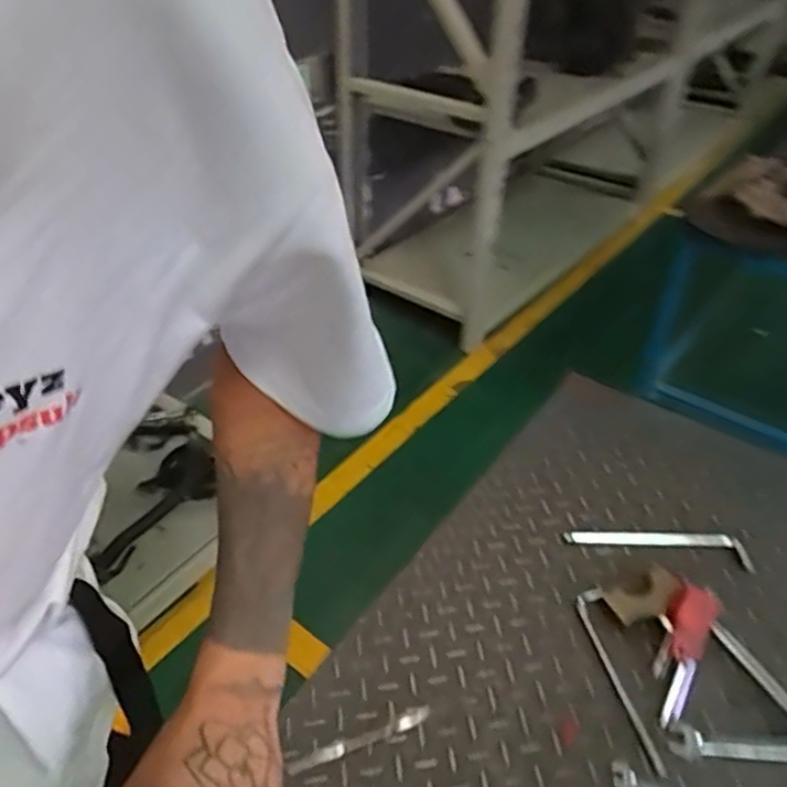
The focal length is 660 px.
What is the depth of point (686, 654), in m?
0.724
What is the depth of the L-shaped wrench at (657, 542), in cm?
85.6
